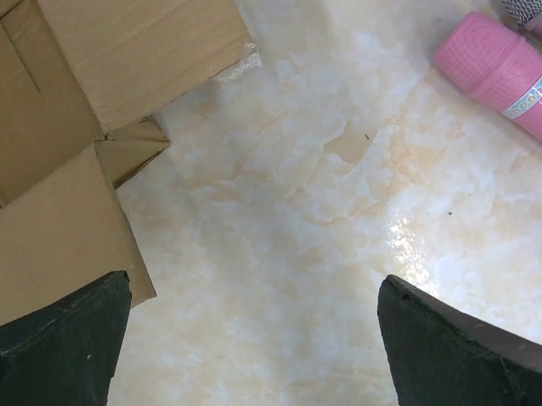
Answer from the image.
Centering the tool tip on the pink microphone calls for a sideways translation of 152 millimetres to the right.
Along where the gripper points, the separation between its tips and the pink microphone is 175 millimetres.
